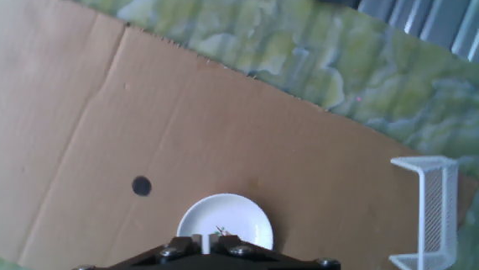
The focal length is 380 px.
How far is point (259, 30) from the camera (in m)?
0.40
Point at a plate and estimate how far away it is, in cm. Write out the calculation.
Pixel: (224, 214)
Endpoints: (186, 212), (270, 224)
Size in pixels = sqrt((270 - 186)^2 + (224 - 212)^2) = 85 px
True size: about 8.9 cm
Distance = focal length * true size / size in pixels = 380 * 8.9 / 85 = 39.8 cm
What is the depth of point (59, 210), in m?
0.41
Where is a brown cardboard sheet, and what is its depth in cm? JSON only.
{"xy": [85, 106], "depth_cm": 39.3}
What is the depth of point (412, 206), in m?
0.42
